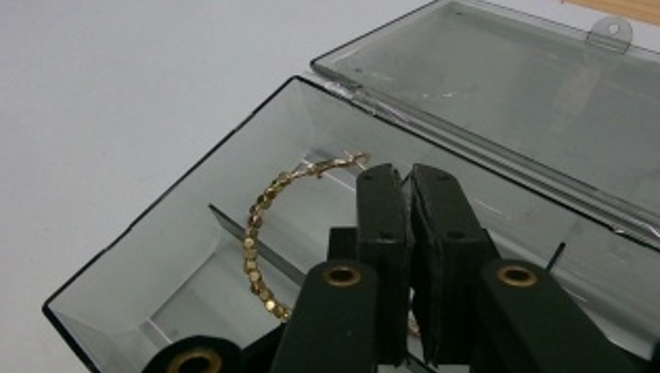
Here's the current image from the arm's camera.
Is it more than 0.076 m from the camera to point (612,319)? yes
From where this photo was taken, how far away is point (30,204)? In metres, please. 0.245
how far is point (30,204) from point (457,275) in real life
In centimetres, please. 24.5
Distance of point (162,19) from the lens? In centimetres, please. 32.2
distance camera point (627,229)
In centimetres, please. 12.6
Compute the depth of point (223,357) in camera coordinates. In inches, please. 2.3
